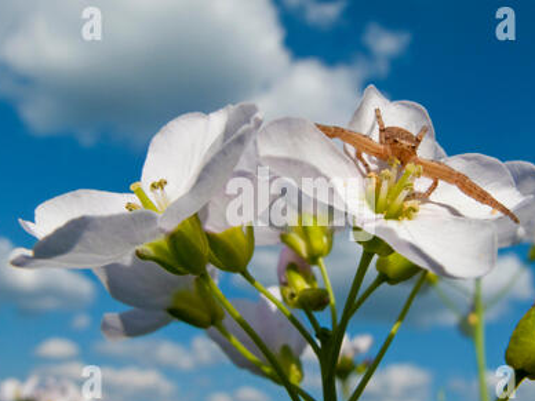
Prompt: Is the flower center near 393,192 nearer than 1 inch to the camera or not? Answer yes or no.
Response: no

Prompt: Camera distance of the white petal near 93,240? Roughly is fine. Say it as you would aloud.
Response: two inches

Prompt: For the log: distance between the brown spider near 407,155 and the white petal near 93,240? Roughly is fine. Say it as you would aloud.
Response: one inch

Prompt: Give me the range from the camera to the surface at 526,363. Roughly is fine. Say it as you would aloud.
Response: two inches

